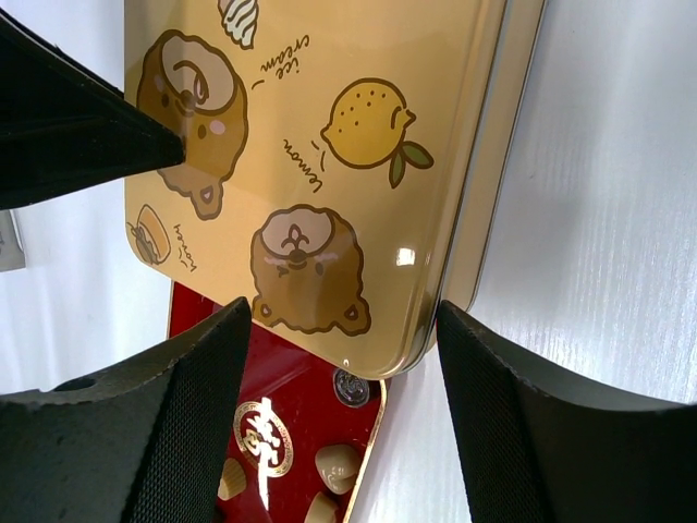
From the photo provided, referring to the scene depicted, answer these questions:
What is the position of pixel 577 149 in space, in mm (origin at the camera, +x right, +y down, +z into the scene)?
(91, -44, 169)

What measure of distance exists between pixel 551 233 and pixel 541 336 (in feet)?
0.150

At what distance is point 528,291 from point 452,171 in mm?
83

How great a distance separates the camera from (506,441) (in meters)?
0.082

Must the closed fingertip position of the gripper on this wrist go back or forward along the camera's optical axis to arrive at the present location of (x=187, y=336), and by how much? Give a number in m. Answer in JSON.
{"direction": "back", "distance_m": 0.040}

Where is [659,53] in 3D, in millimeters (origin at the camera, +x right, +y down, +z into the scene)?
(110, -74, 150)

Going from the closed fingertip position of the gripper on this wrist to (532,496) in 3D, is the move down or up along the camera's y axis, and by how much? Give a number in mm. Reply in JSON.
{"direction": "down", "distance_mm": 23}

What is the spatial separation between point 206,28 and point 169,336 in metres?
0.212

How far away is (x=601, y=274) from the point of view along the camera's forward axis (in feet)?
0.563

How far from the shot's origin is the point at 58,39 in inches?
13.98

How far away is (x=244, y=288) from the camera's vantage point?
7.32 inches

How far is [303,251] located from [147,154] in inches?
3.22

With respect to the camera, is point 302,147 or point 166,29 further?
point 166,29

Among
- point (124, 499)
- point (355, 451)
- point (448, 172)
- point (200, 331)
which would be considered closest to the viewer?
point (124, 499)

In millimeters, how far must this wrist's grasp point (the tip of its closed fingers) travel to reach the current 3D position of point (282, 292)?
36

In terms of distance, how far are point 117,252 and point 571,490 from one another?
381 millimetres

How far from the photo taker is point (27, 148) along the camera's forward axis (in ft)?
0.501

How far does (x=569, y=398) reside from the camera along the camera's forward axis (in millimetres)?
69

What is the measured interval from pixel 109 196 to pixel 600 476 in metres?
0.388

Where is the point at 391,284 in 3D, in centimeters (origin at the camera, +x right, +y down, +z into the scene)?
(1.4, 0.8, 14.8)

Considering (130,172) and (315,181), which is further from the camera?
(130,172)

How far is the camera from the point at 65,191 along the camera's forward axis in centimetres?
16.5

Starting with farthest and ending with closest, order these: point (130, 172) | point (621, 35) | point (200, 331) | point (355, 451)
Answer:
1. point (355, 451)
2. point (130, 172)
3. point (621, 35)
4. point (200, 331)

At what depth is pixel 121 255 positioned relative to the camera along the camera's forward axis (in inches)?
14.14

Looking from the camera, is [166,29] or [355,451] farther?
[355,451]

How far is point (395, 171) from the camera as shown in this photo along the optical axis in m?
0.140

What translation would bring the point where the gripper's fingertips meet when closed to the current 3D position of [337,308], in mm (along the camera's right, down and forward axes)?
(-2, 0, 14)
